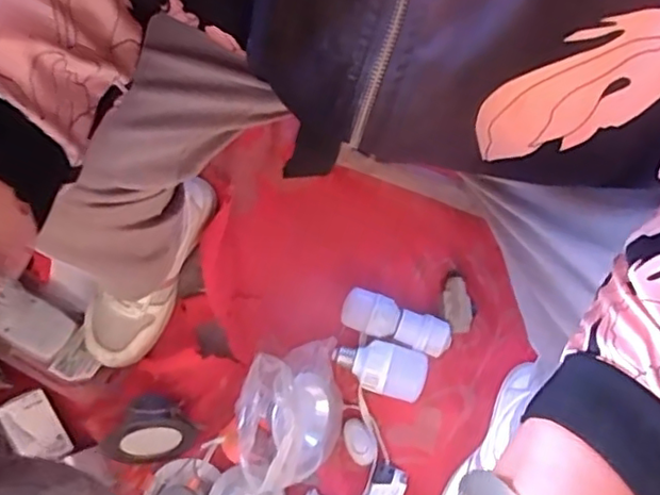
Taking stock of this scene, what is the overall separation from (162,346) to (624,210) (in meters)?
0.582

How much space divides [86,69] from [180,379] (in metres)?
0.529

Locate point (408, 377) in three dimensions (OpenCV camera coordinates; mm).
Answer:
(89, 146, 735)

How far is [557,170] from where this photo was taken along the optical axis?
1.043 feet

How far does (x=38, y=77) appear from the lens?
0.958 ft

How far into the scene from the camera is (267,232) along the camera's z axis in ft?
2.698

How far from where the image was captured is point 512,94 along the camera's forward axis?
0.905ft

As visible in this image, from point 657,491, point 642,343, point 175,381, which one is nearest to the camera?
point 657,491

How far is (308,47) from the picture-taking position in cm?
27.3

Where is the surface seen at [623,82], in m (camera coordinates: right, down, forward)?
(0.116, -0.065, 0.255)

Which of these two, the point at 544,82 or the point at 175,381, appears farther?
the point at 175,381

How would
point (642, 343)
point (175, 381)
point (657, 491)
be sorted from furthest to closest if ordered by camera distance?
point (175, 381), point (642, 343), point (657, 491)

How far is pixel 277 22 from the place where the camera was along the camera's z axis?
0.870ft

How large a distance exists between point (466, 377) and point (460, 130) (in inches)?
21.15

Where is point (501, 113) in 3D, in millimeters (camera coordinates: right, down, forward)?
(76, -59, 287)

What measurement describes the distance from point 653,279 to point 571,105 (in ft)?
0.273

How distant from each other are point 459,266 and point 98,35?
0.561 meters

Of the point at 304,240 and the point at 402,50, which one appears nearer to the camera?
the point at 402,50

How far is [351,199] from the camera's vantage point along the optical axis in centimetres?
84.4

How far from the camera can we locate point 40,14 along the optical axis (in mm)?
301

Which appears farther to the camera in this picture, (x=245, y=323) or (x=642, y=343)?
(x=245, y=323)

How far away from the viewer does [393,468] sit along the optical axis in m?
0.749

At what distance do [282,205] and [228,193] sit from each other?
0.225 ft
